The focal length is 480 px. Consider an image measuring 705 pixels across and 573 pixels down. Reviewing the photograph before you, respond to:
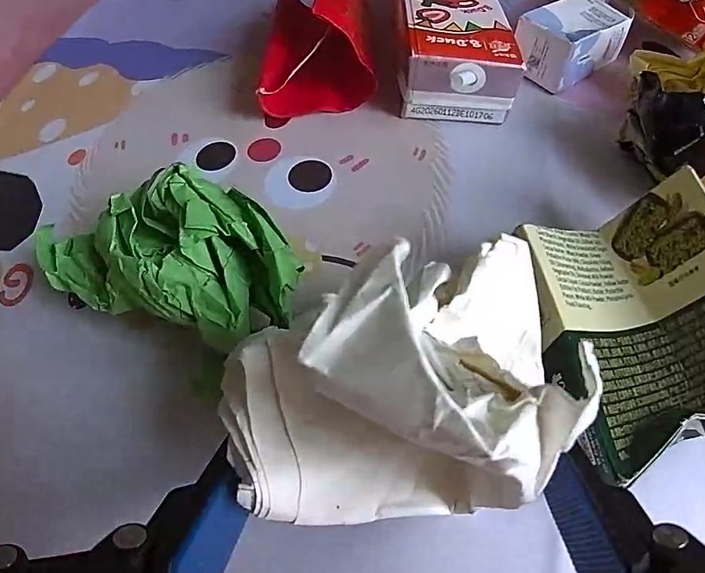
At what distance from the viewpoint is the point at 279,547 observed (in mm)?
127

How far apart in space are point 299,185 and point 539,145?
114 mm

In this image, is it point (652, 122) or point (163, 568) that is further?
point (652, 122)

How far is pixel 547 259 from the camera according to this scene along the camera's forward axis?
0.467 feet

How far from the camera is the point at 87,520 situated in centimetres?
12.8

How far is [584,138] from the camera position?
21.3cm

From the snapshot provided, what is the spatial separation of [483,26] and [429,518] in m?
0.207

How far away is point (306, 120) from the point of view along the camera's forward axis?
213mm

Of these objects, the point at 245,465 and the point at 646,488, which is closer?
the point at 245,465

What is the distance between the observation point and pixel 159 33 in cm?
26.2

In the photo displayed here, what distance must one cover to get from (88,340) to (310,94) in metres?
0.147

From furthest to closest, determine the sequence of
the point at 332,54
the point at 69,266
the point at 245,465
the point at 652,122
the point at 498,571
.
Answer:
the point at 332,54
the point at 652,122
the point at 69,266
the point at 498,571
the point at 245,465

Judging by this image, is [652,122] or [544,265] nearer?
[544,265]

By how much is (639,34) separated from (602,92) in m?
0.123

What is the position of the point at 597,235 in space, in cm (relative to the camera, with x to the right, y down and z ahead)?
(8.9, -2.0, 15.9)

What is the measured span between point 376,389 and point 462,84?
16.0 centimetres

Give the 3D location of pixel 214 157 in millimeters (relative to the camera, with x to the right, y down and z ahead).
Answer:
(-61, -57, 202)

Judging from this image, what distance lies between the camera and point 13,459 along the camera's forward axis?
0.136 m

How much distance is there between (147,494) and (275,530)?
44 mm

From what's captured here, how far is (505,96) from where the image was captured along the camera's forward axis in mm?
202

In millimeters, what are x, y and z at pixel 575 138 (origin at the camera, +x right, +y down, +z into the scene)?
(109, -75, 213)

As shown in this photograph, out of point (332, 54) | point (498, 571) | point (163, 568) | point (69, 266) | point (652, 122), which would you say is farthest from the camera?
point (332, 54)

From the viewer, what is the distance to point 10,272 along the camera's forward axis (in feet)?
0.573
